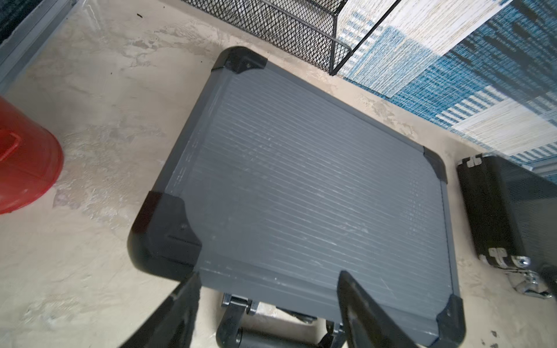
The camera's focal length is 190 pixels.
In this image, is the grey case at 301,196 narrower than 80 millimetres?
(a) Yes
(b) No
b
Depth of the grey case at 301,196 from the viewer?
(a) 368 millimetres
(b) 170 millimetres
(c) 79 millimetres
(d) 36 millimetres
b
